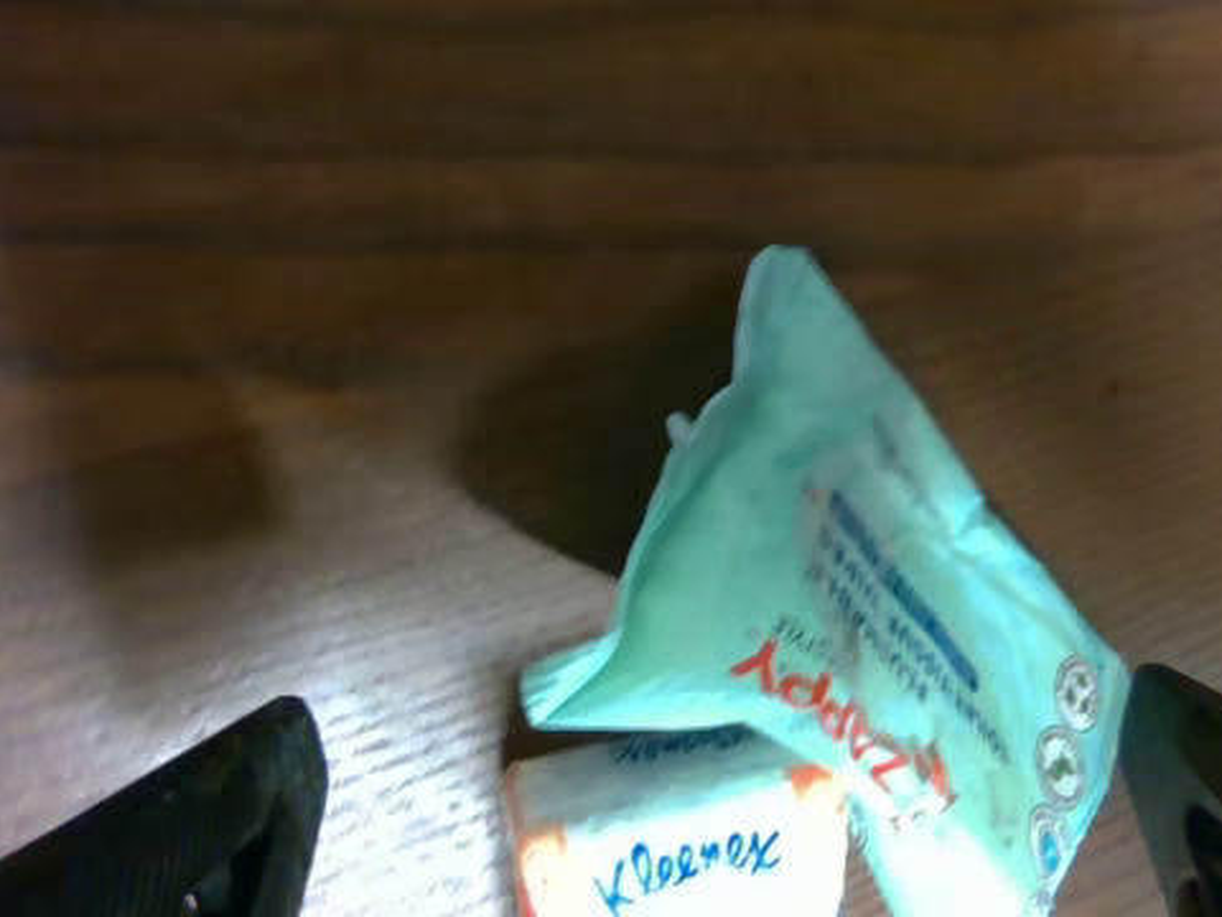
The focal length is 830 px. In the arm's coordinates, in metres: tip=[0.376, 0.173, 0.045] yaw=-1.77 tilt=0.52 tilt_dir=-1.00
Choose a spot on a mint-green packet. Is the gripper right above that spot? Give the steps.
Mint-green packet: pixel (843, 615)
Spot straight below the gripper: (647, 699)
Offset right in the image ≈ 0.033 m
Offset up in the image ≈ 0.008 m
Image right, in the arm's axes = (cos(yaw), sin(yaw)) = (cos(-1.77), sin(-1.77)) = (-0.198, -0.980)
Image up, in the arm's axes = (-sin(yaw), cos(yaw)) = (0.980, -0.198)
Move = offset right * image right + offset up * image up = 0.033 * (-0.198, -0.980) + 0.008 * (0.980, -0.198) = (0.001, -0.034) m
Goal = tip + move = (0.376, 0.173) + (0.001, -0.034) = (0.377, 0.139) m
Length of the move = sqrt(0.001^2 + (-0.034)^2) = 0.034 m
Lined up (within 0.02 m)? 0.034 >= 0.02, so no
